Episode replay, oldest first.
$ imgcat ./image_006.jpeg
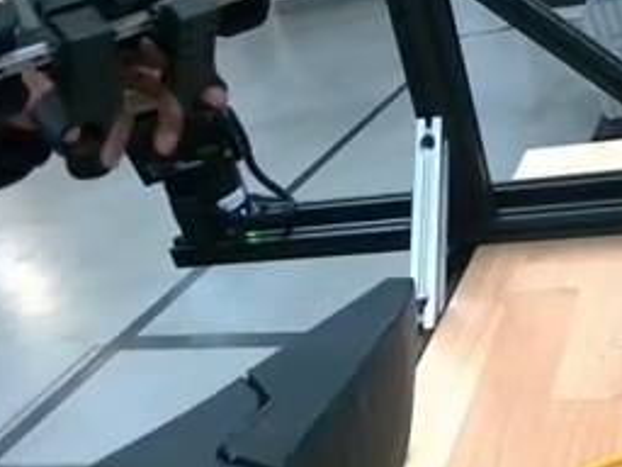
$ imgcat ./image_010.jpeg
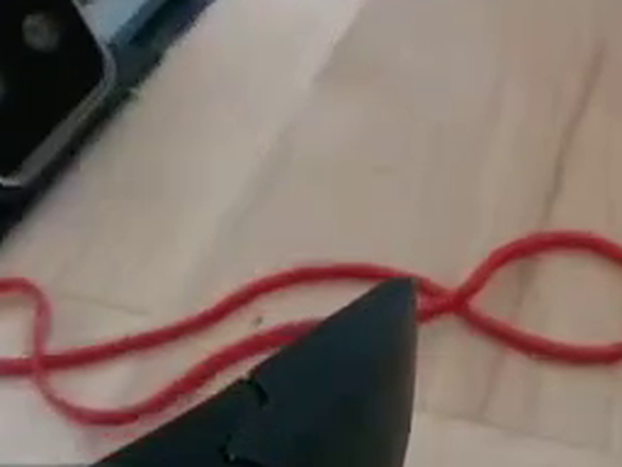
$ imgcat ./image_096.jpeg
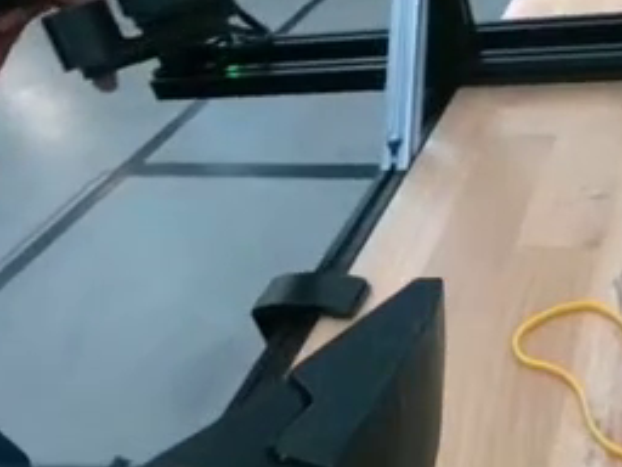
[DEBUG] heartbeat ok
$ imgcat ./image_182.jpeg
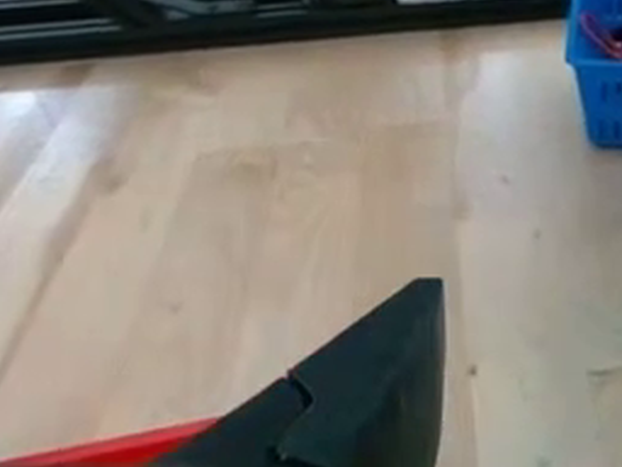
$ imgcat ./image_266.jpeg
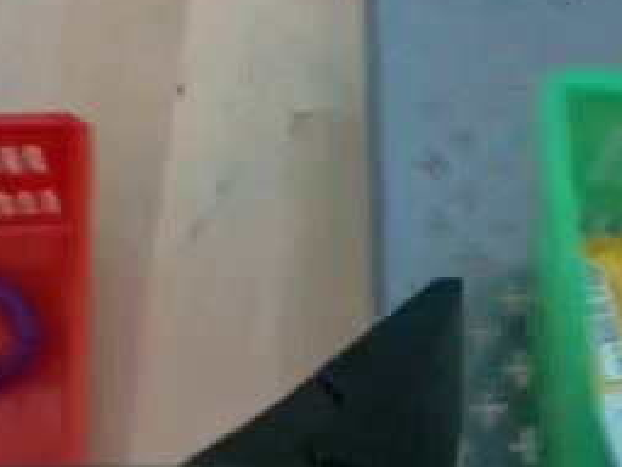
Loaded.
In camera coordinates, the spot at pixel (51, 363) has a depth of 0.3 m.
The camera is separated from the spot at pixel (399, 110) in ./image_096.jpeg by 0.5 m.
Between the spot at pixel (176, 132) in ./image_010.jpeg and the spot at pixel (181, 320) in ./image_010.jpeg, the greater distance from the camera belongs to the spot at pixel (176, 132) in ./image_010.jpeg.
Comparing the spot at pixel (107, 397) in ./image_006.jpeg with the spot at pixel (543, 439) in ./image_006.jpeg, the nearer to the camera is the spot at pixel (543, 439) in ./image_006.jpeg.
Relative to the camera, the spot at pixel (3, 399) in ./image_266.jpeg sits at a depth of 0.3 m.
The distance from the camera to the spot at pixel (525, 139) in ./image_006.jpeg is 2.9 m.
